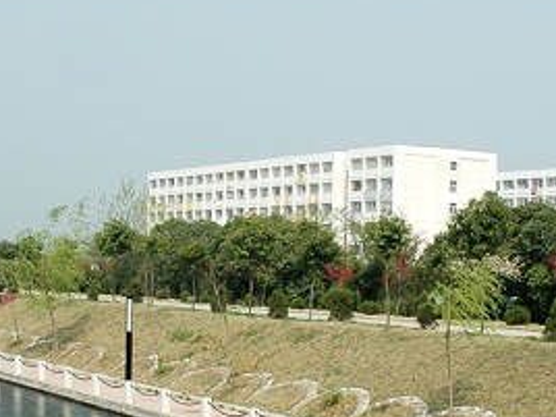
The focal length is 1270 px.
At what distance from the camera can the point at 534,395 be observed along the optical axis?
107 ft

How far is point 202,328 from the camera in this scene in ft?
169

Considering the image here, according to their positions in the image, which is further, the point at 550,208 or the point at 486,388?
the point at 550,208

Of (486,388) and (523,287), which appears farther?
(523,287)

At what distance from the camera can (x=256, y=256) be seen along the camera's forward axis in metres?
64.1

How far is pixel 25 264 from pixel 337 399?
97.9 ft

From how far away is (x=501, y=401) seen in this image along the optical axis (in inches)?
1303

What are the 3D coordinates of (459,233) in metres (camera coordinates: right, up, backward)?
(8.60, -1.20, -60.22)

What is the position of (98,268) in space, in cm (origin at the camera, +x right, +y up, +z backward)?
(-1052, -356, -7466)

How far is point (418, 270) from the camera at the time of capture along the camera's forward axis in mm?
59622

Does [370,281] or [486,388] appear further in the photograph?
[370,281]

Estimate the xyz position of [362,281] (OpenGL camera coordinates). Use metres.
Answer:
(4.13, -3.58, -62.27)

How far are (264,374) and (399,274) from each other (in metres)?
16.4

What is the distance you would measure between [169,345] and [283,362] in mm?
8862

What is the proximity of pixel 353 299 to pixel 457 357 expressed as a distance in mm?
14316

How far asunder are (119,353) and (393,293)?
13943mm

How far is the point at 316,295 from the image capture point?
216 feet

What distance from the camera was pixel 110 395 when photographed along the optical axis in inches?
1727

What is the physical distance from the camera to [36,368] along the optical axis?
5191 centimetres

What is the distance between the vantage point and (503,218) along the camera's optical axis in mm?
58085

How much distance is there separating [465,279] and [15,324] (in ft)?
120
